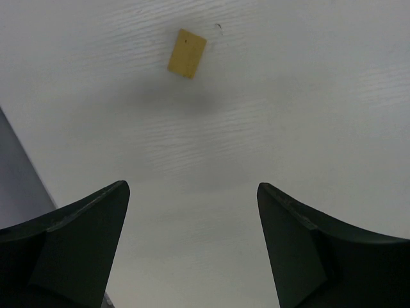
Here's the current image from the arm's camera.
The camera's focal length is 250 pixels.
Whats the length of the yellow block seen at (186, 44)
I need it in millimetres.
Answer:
About 33 millimeters
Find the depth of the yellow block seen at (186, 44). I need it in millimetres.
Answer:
About 196 millimeters
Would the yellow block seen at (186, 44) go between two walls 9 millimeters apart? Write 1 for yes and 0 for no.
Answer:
0
